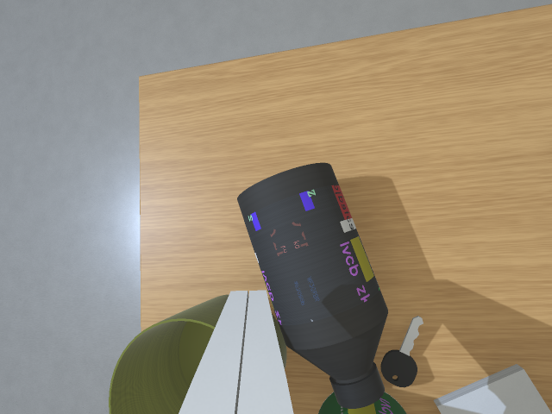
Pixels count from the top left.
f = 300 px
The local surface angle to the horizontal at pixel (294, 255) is 8°.
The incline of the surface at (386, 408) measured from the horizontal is 90°.
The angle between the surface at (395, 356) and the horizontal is 2°.
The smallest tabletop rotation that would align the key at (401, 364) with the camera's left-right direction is 67°.
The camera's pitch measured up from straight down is 12°.
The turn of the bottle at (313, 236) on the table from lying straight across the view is 70°.
